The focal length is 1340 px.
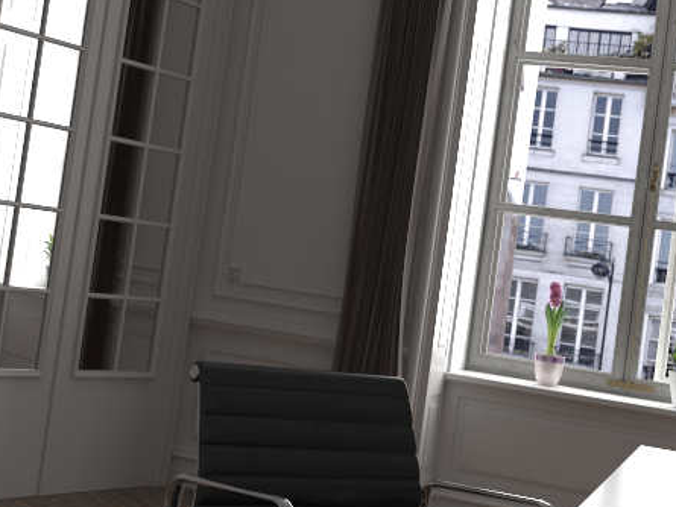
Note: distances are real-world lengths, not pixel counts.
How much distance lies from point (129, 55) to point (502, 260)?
4.25m

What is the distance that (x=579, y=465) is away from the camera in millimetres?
6021

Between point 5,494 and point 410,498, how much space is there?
125 inches

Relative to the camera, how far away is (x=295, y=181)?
20.0 feet

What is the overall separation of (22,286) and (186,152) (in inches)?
43.5

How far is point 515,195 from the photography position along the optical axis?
9.27 meters

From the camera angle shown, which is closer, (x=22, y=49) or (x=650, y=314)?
(x=22, y=49)

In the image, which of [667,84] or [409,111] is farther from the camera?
[667,84]

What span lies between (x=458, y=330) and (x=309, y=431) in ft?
12.7

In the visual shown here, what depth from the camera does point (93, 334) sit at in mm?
5638

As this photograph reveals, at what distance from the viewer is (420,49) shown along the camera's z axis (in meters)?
5.85

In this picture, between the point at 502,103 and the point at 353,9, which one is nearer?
the point at 353,9

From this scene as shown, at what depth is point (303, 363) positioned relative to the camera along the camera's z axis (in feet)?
19.8

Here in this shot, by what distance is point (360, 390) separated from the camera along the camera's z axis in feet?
8.31

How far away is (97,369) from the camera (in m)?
5.68

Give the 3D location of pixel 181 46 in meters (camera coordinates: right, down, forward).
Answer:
(-0.69, -0.92, 5.90)

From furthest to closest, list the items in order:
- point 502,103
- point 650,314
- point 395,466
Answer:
1. point 650,314
2. point 502,103
3. point 395,466

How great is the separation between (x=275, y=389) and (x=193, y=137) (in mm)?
3745

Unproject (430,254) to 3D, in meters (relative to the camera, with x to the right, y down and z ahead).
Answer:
(0.40, 0.00, 5.85)

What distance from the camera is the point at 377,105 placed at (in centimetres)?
588

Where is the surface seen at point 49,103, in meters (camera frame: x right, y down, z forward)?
(-1.15, -0.60, 5.26)

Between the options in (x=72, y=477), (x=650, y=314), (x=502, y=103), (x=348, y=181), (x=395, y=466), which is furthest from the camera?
(x=650, y=314)

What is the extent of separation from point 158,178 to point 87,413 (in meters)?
1.07
